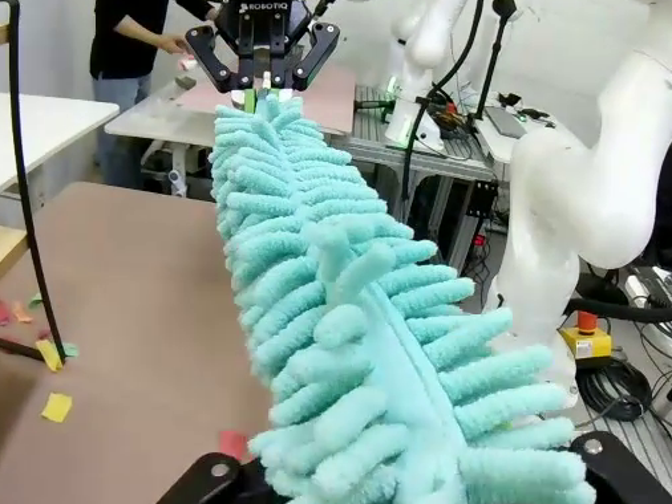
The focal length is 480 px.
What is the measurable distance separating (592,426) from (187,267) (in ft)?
2.139

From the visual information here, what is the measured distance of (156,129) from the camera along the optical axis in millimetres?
1670

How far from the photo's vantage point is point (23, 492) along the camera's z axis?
1.035ft

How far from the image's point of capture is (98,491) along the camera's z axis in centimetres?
34.0

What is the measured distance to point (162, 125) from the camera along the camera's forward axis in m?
1.712

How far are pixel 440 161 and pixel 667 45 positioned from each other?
3.997 ft

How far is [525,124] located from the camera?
2177mm

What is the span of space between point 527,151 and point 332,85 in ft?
5.056

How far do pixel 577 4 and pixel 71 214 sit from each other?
3.265 metres

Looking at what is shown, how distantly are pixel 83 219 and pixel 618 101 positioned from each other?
75.1 cm

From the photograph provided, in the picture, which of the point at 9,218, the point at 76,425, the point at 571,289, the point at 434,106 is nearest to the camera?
the point at 76,425

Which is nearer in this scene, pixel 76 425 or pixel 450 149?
pixel 76 425

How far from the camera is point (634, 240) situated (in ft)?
1.467

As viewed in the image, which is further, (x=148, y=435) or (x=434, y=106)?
(x=434, y=106)

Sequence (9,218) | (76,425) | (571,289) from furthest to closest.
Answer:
(9,218)
(571,289)
(76,425)

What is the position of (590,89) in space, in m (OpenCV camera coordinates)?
(1.797, -1.184, 2.960)

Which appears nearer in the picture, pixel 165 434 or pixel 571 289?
pixel 165 434

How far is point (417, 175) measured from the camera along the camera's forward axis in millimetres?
1747

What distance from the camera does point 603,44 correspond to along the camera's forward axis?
2.777 meters

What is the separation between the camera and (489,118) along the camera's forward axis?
209.4 centimetres

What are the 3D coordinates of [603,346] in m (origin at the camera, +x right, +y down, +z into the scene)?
(0.447, 0.159, 0.707)

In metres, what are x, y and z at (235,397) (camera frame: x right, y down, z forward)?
(-0.102, 0.145, 0.460)

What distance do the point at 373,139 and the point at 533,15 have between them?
1.968 m
